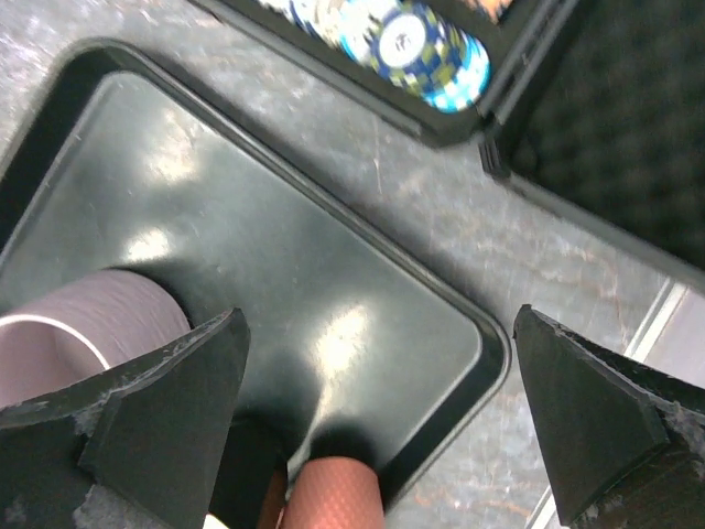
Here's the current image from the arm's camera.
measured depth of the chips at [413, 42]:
0.24 meters
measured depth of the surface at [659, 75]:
0.22 meters
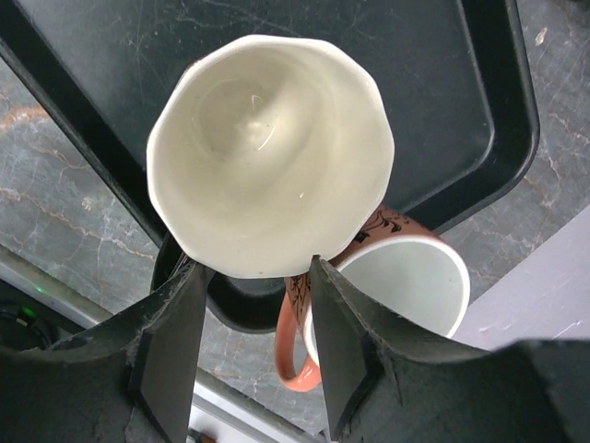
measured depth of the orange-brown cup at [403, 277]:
0.21 meters
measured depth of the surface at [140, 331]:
0.08 meters
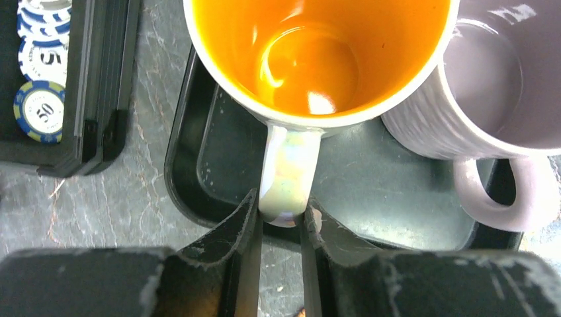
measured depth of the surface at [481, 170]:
0.21 meters
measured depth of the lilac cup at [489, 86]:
0.20 meters
